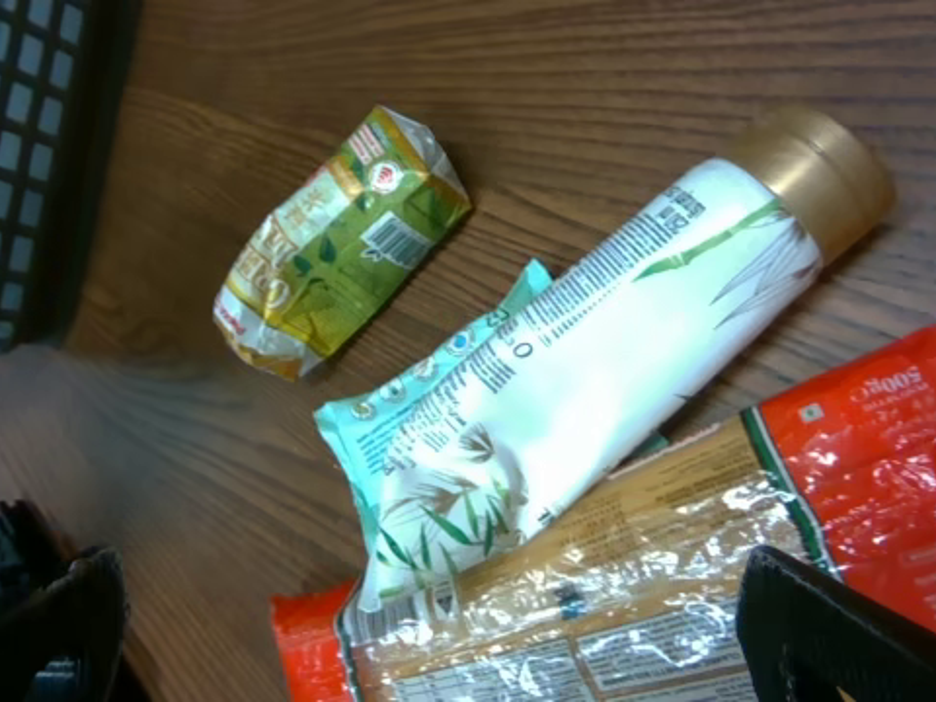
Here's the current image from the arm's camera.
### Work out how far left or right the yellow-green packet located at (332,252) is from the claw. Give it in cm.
4.6 centimetres left.

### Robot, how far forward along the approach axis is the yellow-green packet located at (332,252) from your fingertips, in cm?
20.9 centimetres.

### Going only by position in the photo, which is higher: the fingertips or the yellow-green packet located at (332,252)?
The yellow-green packet located at (332,252).

